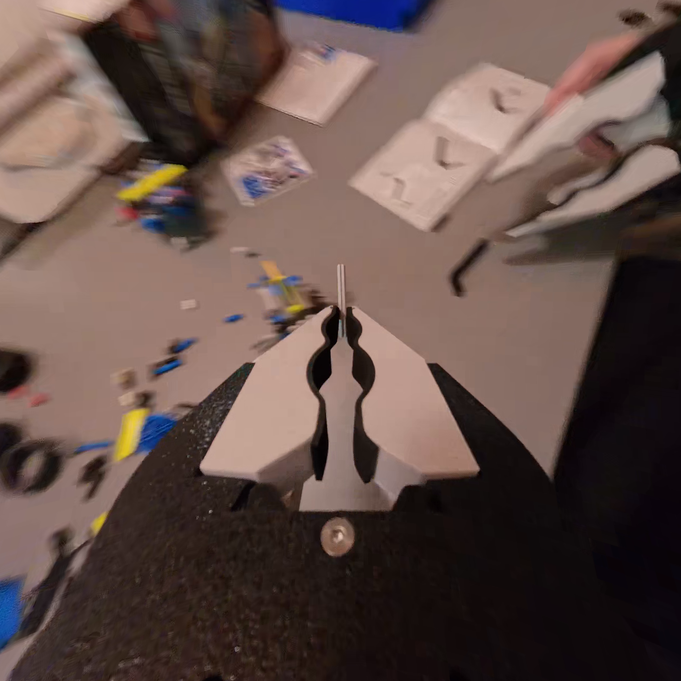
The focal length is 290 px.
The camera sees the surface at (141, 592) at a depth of 43mm.
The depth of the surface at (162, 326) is 283mm.
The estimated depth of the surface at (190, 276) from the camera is 301mm.
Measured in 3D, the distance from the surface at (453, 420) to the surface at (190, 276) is 306mm.
